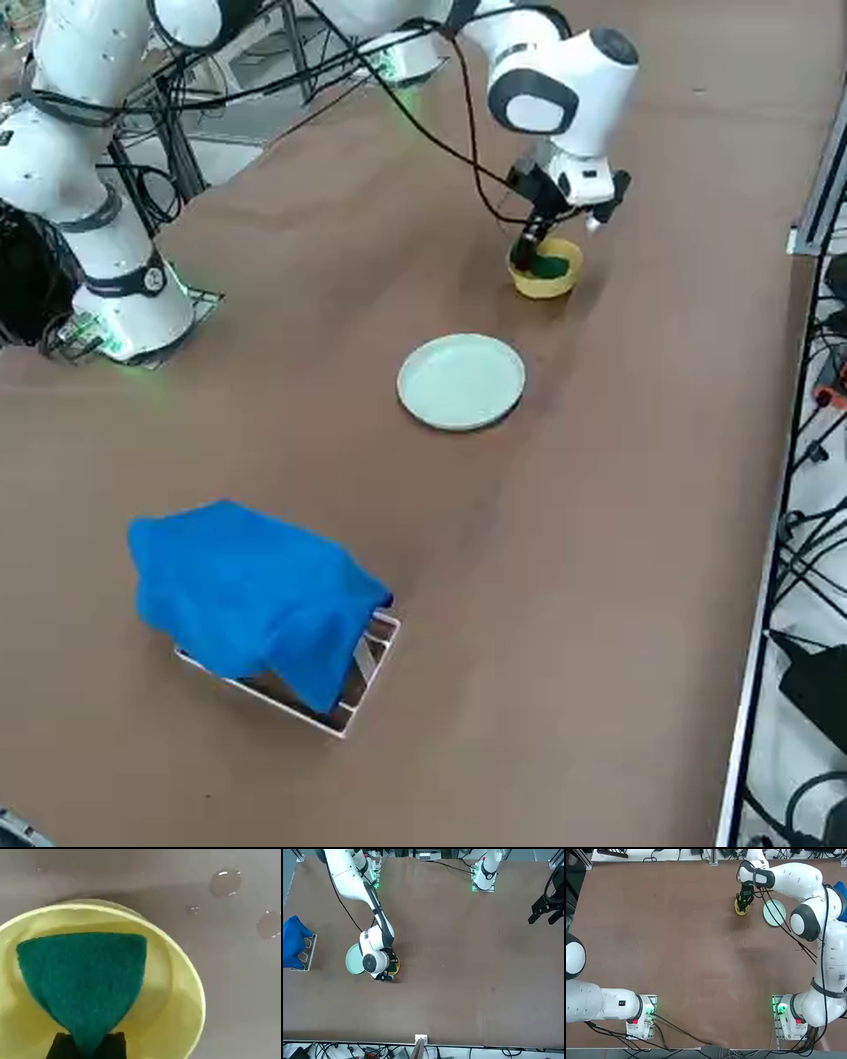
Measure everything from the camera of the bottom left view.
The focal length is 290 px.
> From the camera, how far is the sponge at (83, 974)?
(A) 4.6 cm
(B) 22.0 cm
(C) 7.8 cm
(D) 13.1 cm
(D)
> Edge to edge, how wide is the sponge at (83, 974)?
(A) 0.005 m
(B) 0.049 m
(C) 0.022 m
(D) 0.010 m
(B)
